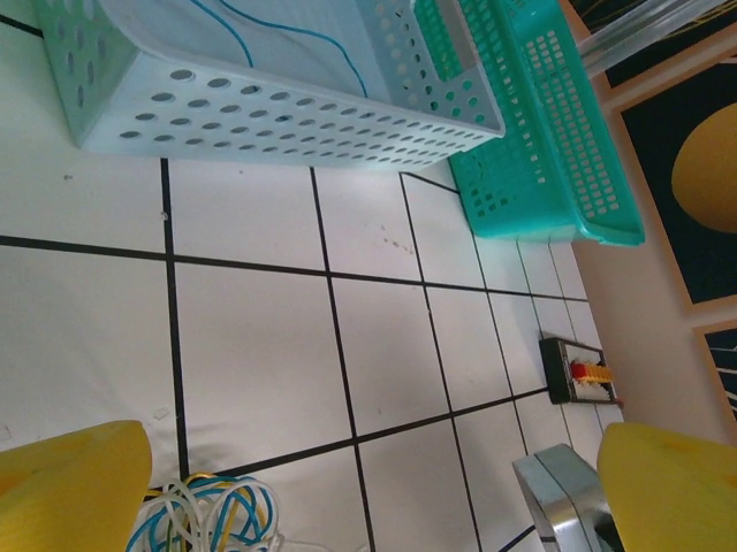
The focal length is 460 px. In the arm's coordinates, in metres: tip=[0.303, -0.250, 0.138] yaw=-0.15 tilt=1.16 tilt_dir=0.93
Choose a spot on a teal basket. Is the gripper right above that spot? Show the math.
Teal basket: pixel (548, 181)
Going straight down, the gripper lands at: (126, 474)
Gap right in the image ≈ 0.234 m
Gap up in the image ≈ 0.223 m
Image right, in the arm's axes = (cos(yaw), sin(yaw)) = (cos(-0.15), sin(-0.15)) = (0.989, -0.149)
Image up, in the arm's axes = (-sin(yaw), cos(yaw)) = (0.149, 0.989)
Move = gap right × image right + gap up × image up = 0.234 × (0.989, -0.149) + 0.223 × (0.149, 0.989) = (0.265, 0.186) m
Goal = tip + move = (0.303, -0.250) + (0.265, 0.186) = (0.568, -0.064) m
Length of the move = √(0.265² + 0.186²) = 0.324 m
Lined up (within 0.02 m)? 0.324 ≥ 0.02, so no
